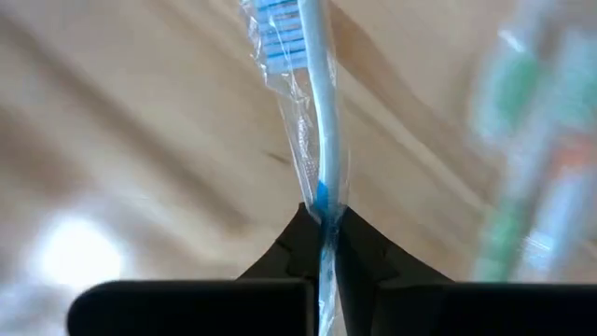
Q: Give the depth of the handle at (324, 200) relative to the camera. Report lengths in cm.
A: 9.6 cm
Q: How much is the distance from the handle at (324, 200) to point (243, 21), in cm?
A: 8.5 cm
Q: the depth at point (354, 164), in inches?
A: 5.5 in
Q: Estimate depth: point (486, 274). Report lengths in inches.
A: 5.8 in
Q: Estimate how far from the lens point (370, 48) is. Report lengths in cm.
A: 12.4 cm
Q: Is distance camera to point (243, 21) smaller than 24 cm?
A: yep
